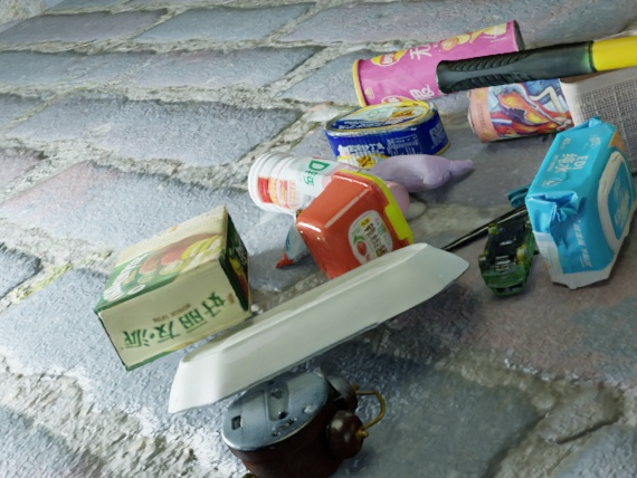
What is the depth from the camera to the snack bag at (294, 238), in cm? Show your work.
Edges: (294, 216), (277, 268)
Real size across the view ≈ 5.3 cm
Size in pixels = √((294 − 277)² + (268 − 216)²) = 55 px
Focal length ≈ 1030 px
Distance = focal length × real size ÷ size in pixels = 1030 × 5.3 ÷ 55 = 99.3 cm
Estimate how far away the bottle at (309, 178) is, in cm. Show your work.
Edges: (257, 158), (363, 174)
Real size across the view ≈ 11.2 cm
Size in pixels = √((363 − 257)² + (174 − 158)²) = 107 px
Distance = focal length × real size ÷ size in pixels = 1030 × 11.2 ÷ 107 = 107.8 cm
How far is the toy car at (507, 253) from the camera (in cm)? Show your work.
Edges: (523, 211), (497, 295)
Real size across the view ≈ 7.6 cm
Size in pixels = √((523 − 497)² + (295 − 211)²) = 88 px
Distance = focal length × real size ÷ size in pixels = 1030 × 7.6 ÷ 88 = 89.0 cm
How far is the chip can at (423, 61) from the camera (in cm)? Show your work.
Edges: (355, 89), (522, 47)
Real size across the view ≈ 21.5 cm
Size in pixels = √((522 − 355)² + (89 − 47)²) = 172 px
Distance = focal length × real size ÷ size in pixels = 1030 × 21.5 ÷ 172 = 128.8 cm
